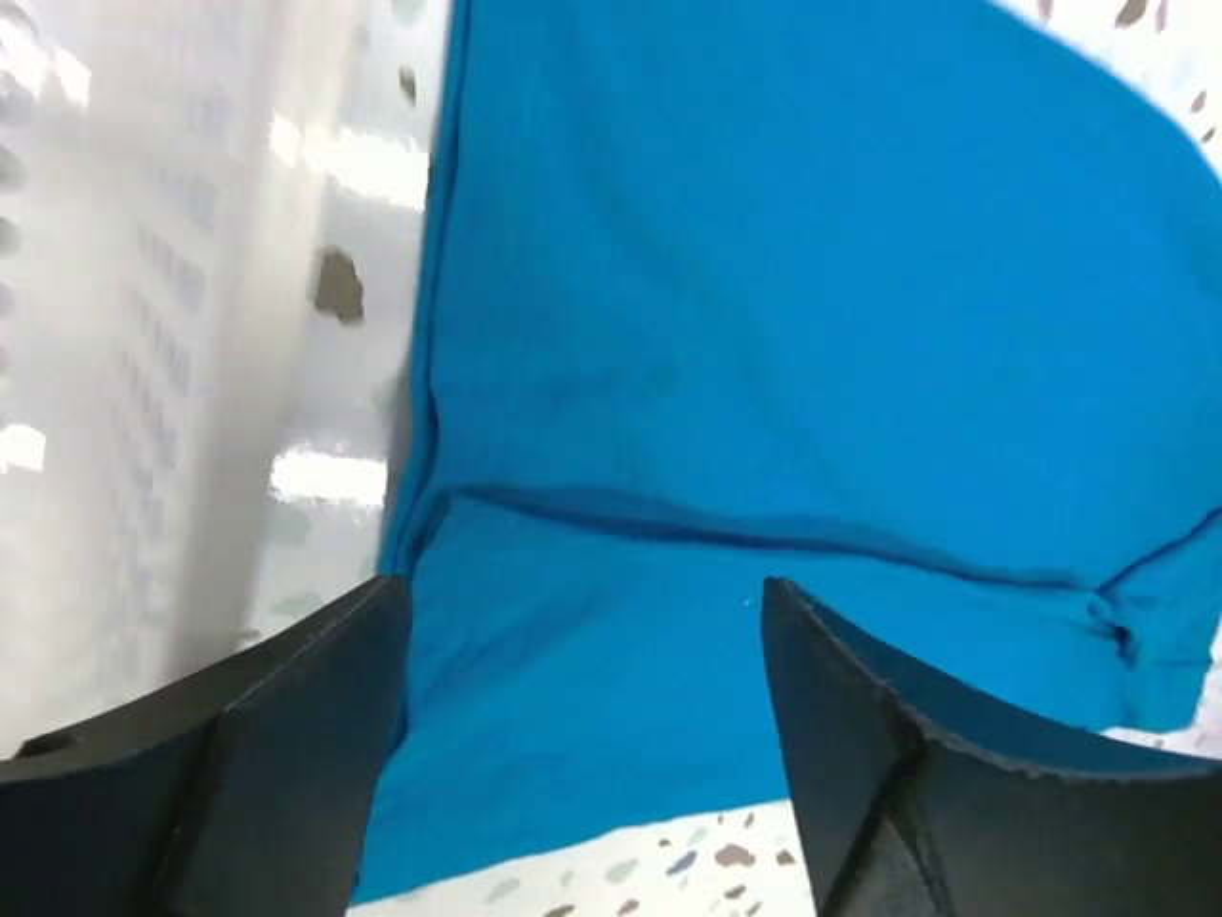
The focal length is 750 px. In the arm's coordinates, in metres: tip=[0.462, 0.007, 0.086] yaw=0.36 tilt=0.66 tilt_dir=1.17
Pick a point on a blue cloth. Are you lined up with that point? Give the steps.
Blue cloth: pixel (829, 295)
Spot straight below the gripper: (469, 467)
Gap right in the picture ≈ 0.126 m
Gap up in the picture ≈ 0.038 m
Picture right, in the arm's axes = (cos(yaw), sin(yaw)) = (cos(0.36), sin(0.36)) = (0.936, 0.352)
Picture up, in the arm's axes = (-sin(yaw), cos(yaw)) = (-0.352, 0.936)
Move = gap right × picture right + gap up × picture up = 0.126 × (0.936, 0.352) + 0.038 × (-0.352, 0.936) = (0.105, 0.080) m
Goal = tip + move = (0.462, 0.007) + (0.105, 0.080) = (0.567, 0.087) m
Distance to move = √(0.105² + 0.080²) = 0.132 m
Lined up (within 0.02 m)? 0.132 ≥ 0.02, so no
